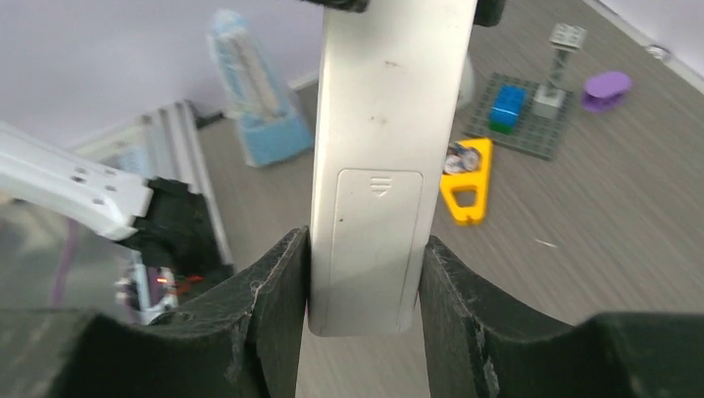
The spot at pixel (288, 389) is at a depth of 0.116 m.
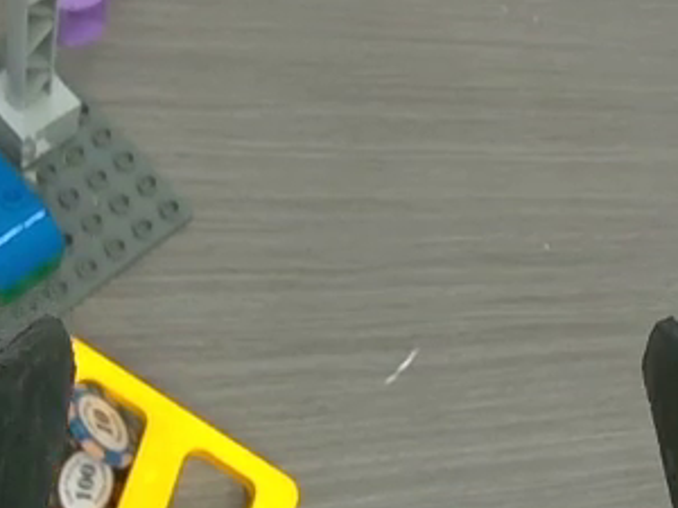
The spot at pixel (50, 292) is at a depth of 0.433 m.
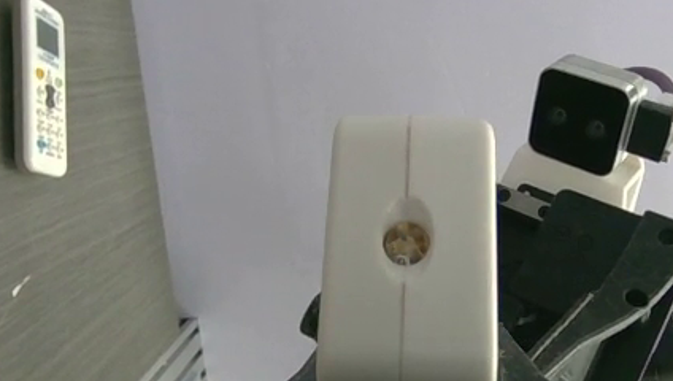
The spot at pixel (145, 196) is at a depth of 0.780 m.
